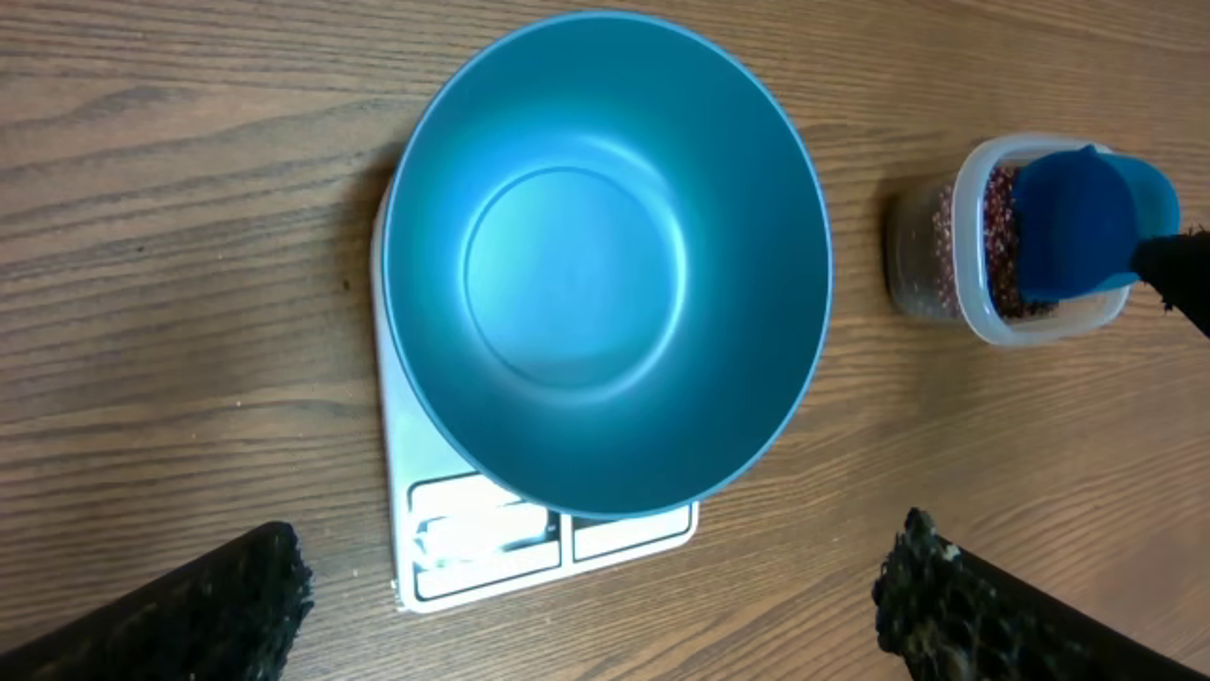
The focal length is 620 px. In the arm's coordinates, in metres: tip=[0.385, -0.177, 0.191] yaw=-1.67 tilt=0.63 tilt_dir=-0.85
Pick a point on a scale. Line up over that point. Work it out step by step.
Scale: pixel (484, 545)
Where the gripper would land: (457, 449)
Gap right in the image ≈ 0.032 m
Gap up in the image ≈ -0.060 m
Image right, in the arm's axes = (cos(yaw), sin(yaw)) = (cos(-1.67), sin(-1.67)) = (-0.099, -0.995)
Image up, in the arm's axes = (-sin(yaw), cos(yaw)) = (0.995, -0.099)
Move = gap right * image right + gap up * image up = 0.032 * (-0.099, -0.995) + (-0.060) * (0.995, -0.099) = (-0.063, -0.026) m
New position = tip + move = (0.385, -0.177) + (-0.063, -0.026) = (0.322, -0.203) m
Distance to move = sqrt((-0.063)^2 + (-0.026)^2) = 0.068 m
Lined up before the move (within 0.02 m)? 0.068 >= 0.02, so no
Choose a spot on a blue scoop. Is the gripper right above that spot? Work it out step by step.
Blue scoop: pixel (1093, 197)
Where the gripper would land: (457, 449)
Gap right in the image ≈ 0.351 m
Gap up in the image ≈ 0.115 m
Image right, in the arm's axes = (cos(yaw), sin(yaw)) = (cos(-1.67), sin(-1.67)) = (-0.099, -0.995)
Image up, in the arm's axes = (-sin(yaw), cos(yaw)) = (0.995, -0.099)
Move = gap right * image right + gap up * image up = 0.351 * (-0.099, -0.995) + 0.115 * (0.995, -0.099) = (0.080, -0.361) m
New position = tip + move = (0.385, -0.177) + (0.080, -0.361) = (0.465, -0.538) m
Distance to move = sqrt(0.080^2 + (-0.361)^2) = 0.370 m
Lined up (within 0.02 m)? 0.370 >= 0.02, so no
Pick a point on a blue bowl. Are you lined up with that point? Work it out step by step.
Blue bowl: pixel (607, 246)
Where the gripper would land: (457, 449)
Gap right in the image ≈ 0.079 m
Gap up in the image ≈ 0.073 m
Image right, in the arm's axes = (cos(yaw), sin(yaw)) = (cos(-1.67), sin(-1.67)) = (-0.099, -0.995)
Image up, in the arm's axes = (-sin(yaw), cos(yaw)) = (0.995, -0.099)
Move = gap right * image right + gap up * image up = 0.079 * (-0.099, -0.995) + 0.073 * (0.995, -0.099) = (0.065, -0.086) m
New position = tip + move = (0.385, -0.177) + (0.065, -0.086) = (0.450, -0.263) m
Distance to move = sqrt(0.065^2 + (-0.086)^2) = 0.108 m
Lined up (within 0.02 m)? 0.108 >= 0.02, so no
